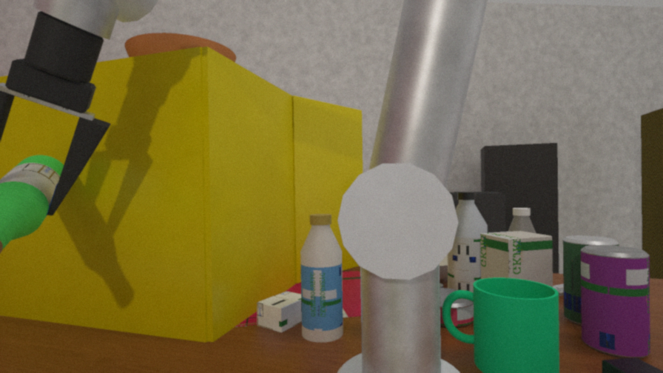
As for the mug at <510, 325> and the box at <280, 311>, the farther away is the box.
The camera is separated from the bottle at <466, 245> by 24.0 inches.
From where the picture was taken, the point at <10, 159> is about 22.9 inches away.
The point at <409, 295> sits 11.3 inches from the camera.
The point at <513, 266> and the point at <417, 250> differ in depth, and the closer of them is the point at <417, 250>.
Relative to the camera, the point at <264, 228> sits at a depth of 24.5 inches.
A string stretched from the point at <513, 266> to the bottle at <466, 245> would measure 4.1 inches.
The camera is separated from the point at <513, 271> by 20.1 inches.
